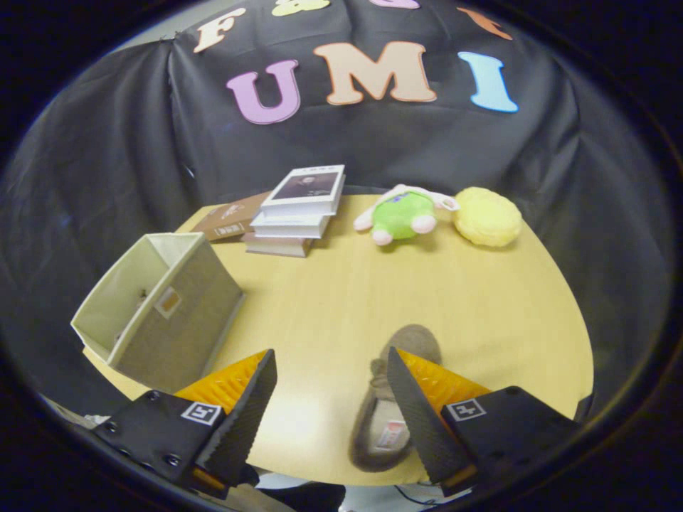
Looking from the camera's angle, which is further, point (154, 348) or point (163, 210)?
point (163, 210)

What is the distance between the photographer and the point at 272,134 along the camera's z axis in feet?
2.511

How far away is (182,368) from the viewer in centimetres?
24.4

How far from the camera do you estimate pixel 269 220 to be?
50.5 centimetres

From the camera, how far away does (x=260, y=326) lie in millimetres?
364

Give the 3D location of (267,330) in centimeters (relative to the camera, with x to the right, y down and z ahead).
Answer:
(-12.3, 14.1, 35.6)

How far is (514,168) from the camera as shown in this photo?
608 millimetres

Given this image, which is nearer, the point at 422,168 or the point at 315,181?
the point at 315,181

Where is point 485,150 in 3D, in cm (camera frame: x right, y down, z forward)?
(49.0, -41.7, 60.5)

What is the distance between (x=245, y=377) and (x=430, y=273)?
394mm

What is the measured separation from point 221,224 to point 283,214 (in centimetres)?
19.0

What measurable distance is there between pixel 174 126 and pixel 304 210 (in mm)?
908

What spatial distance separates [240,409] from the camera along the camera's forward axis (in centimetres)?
6.9

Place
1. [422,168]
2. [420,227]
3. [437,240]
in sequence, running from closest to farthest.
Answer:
1. [420,227]
2. [437,240]
3. [422,168]

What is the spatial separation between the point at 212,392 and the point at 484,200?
567mm

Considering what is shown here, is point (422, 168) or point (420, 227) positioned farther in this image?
point (422, 168)

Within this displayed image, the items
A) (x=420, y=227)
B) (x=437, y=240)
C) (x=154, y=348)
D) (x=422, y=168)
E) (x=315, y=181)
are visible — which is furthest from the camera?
(x=422, y=168)

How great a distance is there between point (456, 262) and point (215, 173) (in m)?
1.051

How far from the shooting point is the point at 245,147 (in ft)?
2.679

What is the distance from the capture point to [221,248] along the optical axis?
1.879 feet

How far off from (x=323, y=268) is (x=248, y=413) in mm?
398

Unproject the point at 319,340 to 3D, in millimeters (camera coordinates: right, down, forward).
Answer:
(-33, 148, 332)

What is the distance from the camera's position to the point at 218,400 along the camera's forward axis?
0.238 ft
